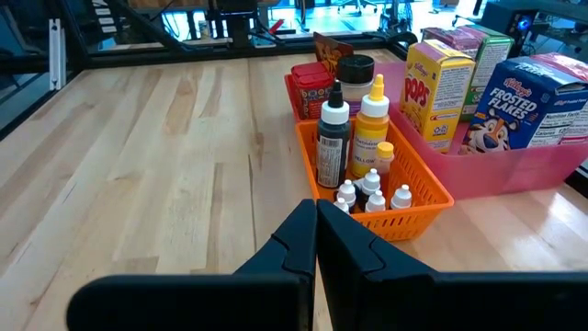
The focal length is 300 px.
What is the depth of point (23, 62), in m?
0.687
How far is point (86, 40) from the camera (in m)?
0.667
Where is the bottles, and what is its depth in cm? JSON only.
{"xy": [333, 138], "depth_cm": 30.2}
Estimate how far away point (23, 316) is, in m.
0.234
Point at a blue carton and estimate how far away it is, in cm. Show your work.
Location: (519, 97)
Edges: (517, 58), (527, 147)
Apparent span = sqrt((527 - 517)**2 + (147 - 58)**2) = 90 px
Actual span ~ 9.0 cm
Distance = focal length * actual span / apparent span = 300 * 9.0 / 90 = 30.0 cm
